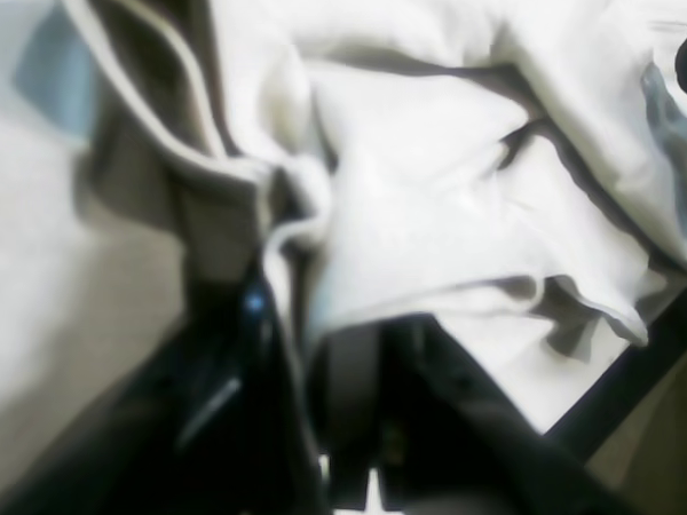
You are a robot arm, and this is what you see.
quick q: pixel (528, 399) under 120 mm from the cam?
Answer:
no
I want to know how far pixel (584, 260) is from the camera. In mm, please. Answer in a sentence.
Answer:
The distance between the lens and pixel (584, 260) is 228 mm.
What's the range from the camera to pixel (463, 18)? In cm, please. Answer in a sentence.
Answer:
The distance from the camera to pixel (463, 18) is 20.3 cm.
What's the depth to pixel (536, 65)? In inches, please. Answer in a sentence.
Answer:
From where the picture was taken, pixel (536, 65) is about 8.4 in away.
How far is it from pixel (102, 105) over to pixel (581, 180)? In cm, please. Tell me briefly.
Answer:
Straight-line distance, pixel (102, 105) to pixel (581, 180): 17.7 cm.
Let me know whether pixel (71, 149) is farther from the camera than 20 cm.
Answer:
no
